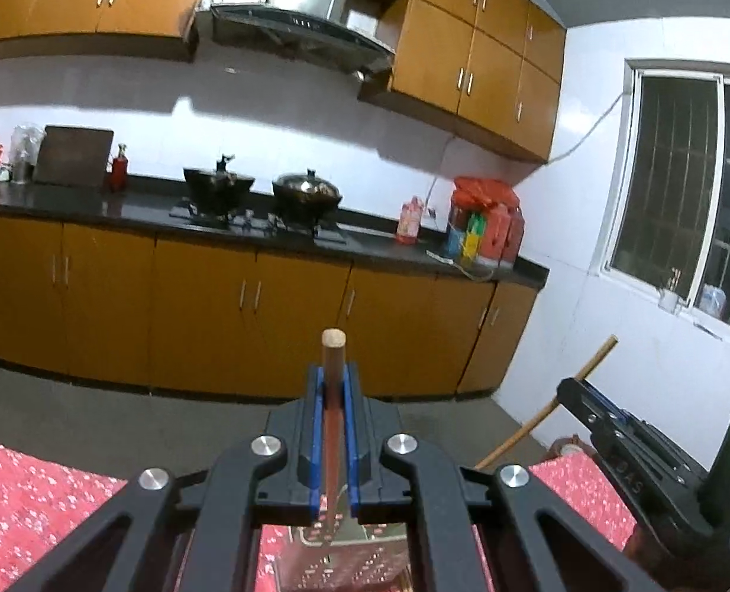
Is point (412, 360) further away from the camera than the perforated utensil holder near (340, 568)?
A: Yes
B: No
Answer:
A: Yes
please estimate depth for point (61, 188)
A: 1.94 m
B: 3.21 m
C: 1.17 m
D: 5.32 m
Answer:
C: 1.17 m
What's the as-the-crow-flies distance from point (546, 285) to the perforated utensil holder near (340, 568)?
A: 1.94 m
B: 0.29 m
C: 1.02 m
D: 0.54 m
Answer:
A: 1.94 m
In the actual world, point (412, 360) is how far from point (255, 259)?
A: 1.56 m
B: 0.50 m
C: 0.89 m
Answer:
C: 0.89 m
Give me the range from the camera to point (525, 28).
A: 14.59 m
B: 3.20 m
C: 6.83 m
D: 1.50 m
Answer:
D: 1.50 m
what is distance of point (255, 259) to the camera
A: 1.93 m
B: 1.26 m
Answer:
B: 1.26 m
What is the depth value of point (546, 285)?
A: 1.87 m
B: 3.99 m
Answer:
A: 1.87 m
